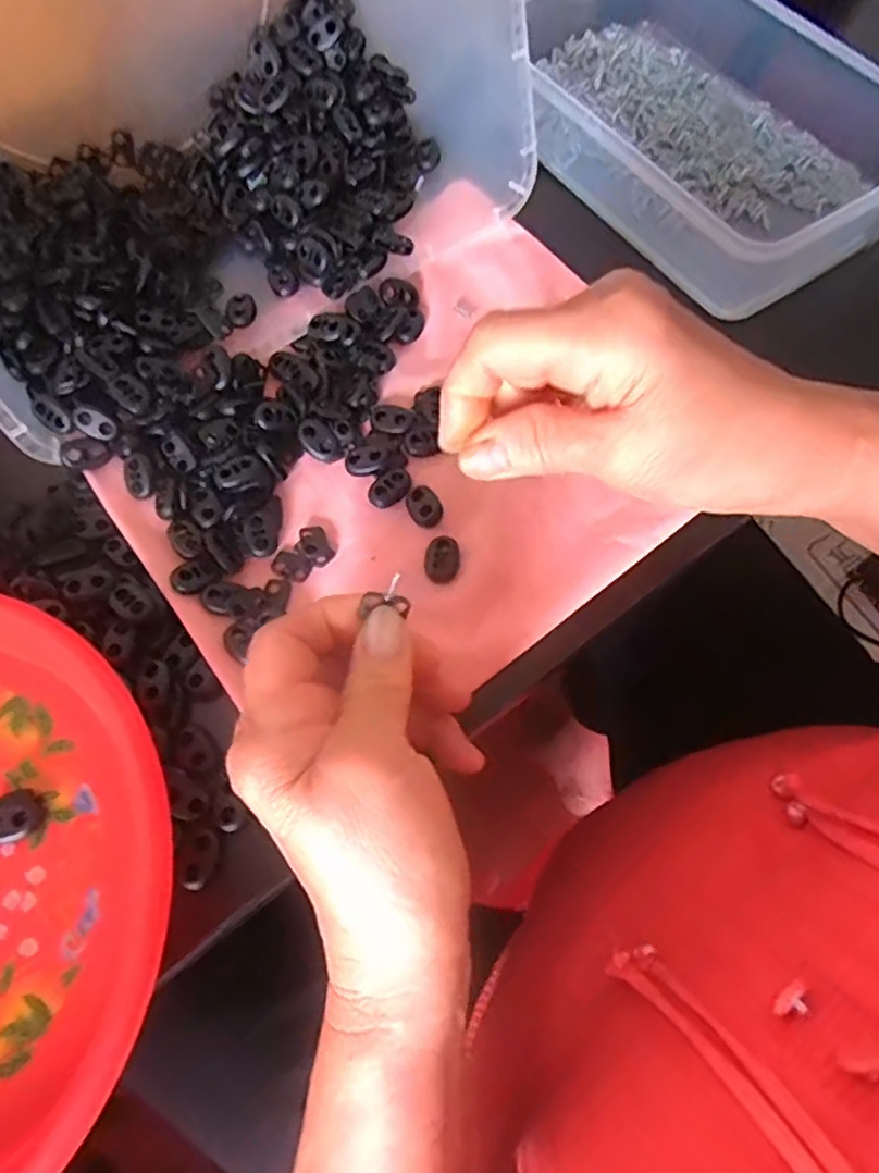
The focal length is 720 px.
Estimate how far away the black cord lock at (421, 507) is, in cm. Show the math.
Edge pixels: (424, 485), (424, 528)
Physical size ≈ 2.0 cm
Apparent size = 528 - 485 = 43 px
Depth = focal length * physical size / apparent size = 720 * 2.0 / 43 = 33.5 cm
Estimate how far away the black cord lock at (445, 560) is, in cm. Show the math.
Edge pixels: (442, 535), (442, 585)
Physical size ≈ 2.2 cm
Apparent size = 585 - 535 = 50 px
Depth = focal length * physical size / apparent size = 720 * 2.2 / 50 = 31.7 cm
